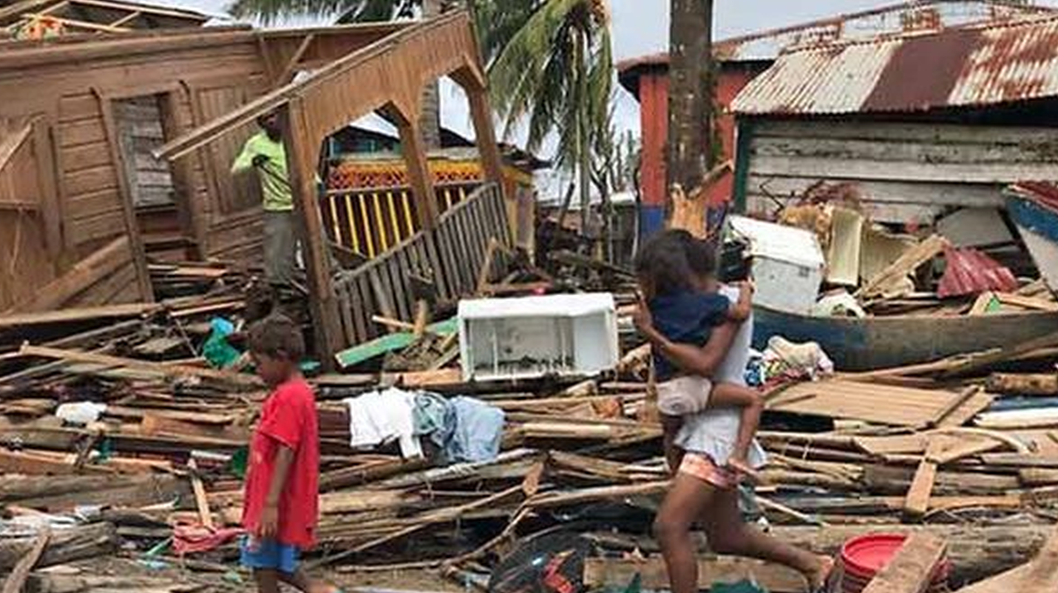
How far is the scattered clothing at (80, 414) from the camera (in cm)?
874.2
